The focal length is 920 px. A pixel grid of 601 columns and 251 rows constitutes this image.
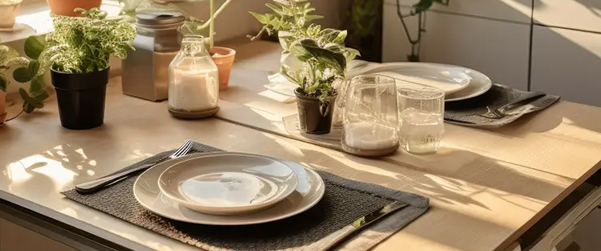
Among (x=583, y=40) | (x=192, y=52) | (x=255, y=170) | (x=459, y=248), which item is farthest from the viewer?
(x=583, y=40)

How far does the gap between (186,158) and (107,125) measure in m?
0.34

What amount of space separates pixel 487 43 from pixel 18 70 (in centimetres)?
145

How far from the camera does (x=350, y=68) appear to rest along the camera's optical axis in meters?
2.12

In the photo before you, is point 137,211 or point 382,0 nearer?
point 137,211

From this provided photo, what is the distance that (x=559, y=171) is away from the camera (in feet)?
5.19

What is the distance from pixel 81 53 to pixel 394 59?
1.42 meters

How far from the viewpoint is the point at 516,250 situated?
4.40 feet

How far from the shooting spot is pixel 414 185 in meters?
1.52

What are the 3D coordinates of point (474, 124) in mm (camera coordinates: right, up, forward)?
(335, 2, 1801)

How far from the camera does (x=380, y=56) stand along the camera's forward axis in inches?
118

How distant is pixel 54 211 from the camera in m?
1.36

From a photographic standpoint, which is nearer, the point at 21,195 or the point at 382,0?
the point at 21,195

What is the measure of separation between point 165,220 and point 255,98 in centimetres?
70

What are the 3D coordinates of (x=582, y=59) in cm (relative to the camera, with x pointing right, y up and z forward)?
(75, 18, 253)

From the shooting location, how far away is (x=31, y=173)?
59.3 inches

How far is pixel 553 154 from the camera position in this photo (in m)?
1.66

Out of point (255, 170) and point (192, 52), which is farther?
point (192, 52)

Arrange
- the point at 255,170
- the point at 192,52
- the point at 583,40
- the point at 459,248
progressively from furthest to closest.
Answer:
the point at 583,40
the point at 192,52
the point at 255,170
the point at 459,248

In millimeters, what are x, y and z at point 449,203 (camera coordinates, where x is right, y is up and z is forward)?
(229, -121, 1433)

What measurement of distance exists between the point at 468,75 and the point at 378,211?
0.73 meters

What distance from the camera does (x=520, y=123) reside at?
1.84 meters

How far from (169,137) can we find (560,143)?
72 centimetres
